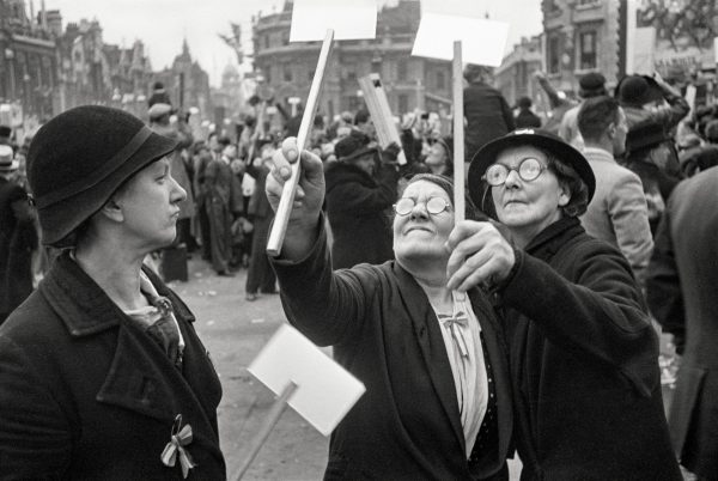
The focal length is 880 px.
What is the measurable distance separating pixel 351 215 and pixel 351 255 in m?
0.33

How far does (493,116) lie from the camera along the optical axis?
7051 millimetres

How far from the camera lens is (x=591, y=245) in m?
2.66

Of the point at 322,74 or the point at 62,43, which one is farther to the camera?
the point at 62,43

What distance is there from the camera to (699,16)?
26891 millimetres

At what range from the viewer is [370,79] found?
6.06 m

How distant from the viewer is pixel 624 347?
2424 millimetres

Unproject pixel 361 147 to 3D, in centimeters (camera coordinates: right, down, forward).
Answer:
(2, -77, 736)

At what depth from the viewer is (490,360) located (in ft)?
9.21

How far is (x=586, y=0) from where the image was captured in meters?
43.0

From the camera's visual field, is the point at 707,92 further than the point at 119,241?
Yes

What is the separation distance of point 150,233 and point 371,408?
2.91 feet

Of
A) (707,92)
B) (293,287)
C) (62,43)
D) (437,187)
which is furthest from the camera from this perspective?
(62,43)

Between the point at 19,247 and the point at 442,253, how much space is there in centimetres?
495

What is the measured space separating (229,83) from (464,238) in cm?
6239

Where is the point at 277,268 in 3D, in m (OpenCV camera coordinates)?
(-0.22, 0.08, 2.39)

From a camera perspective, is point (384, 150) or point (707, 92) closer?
point (384, 150)

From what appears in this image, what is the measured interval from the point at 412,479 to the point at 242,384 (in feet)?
15.9

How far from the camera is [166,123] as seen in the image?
9.12 metres

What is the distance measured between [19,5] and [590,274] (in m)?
14.9

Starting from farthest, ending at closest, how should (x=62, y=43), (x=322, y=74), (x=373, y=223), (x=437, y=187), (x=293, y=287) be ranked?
(x=62, y=43), (x=373, y=223), (x=437, y=187), (x=293, y=287), (x=322, y=74)

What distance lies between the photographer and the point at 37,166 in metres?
2.15

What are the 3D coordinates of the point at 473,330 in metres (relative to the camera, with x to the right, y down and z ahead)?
(0.37, 0.29, 2.88)
